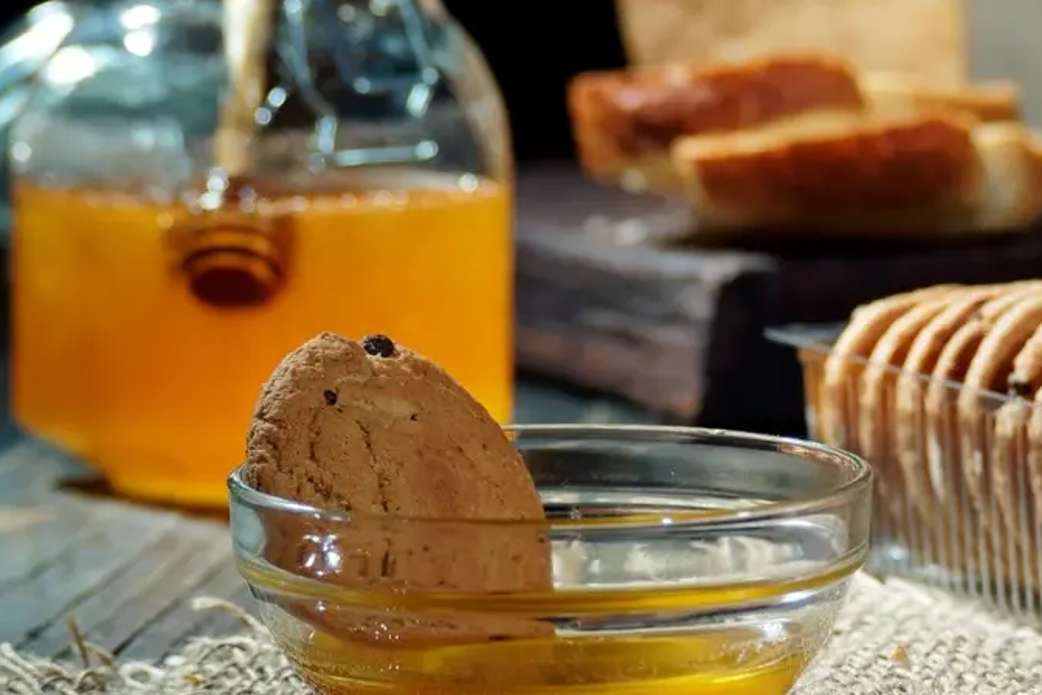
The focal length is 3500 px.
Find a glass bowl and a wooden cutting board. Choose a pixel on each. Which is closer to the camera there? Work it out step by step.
Glass bowl: pixel (569, 605), depth ~ 56.5 cm
Wooden cutting board: pixel (729, 295), depth ~ 84.1 cm
Comparison: 56.5 < 84.1
Answer: glass bowl
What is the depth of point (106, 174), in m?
0.791
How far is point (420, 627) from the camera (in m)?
0.569
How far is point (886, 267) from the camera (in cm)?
85.6
